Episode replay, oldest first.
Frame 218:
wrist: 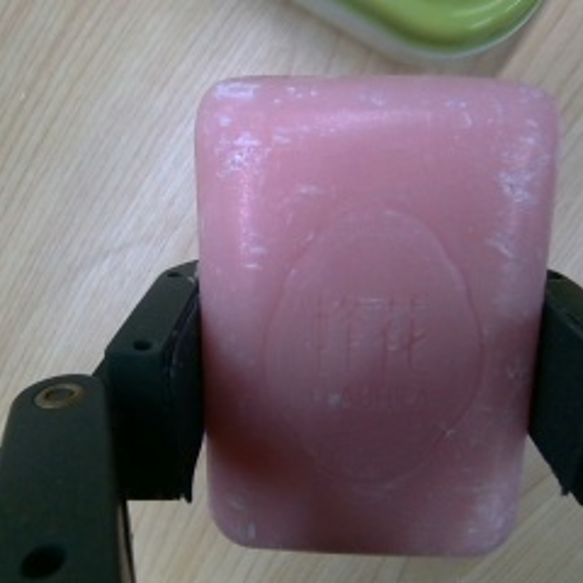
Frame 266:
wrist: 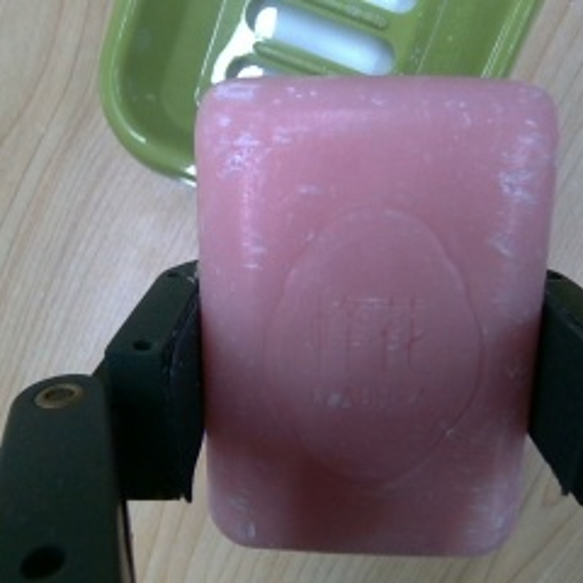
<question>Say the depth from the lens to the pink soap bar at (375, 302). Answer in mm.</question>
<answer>The pink soap bar at (375, 302) sits about 73 millimeters away.</answer>
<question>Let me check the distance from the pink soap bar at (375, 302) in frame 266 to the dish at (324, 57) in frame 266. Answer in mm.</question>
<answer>I get 102 millimeters.</answer>
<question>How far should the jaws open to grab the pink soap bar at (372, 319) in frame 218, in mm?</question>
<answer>I'd put it at 49 millimeters.</answer>
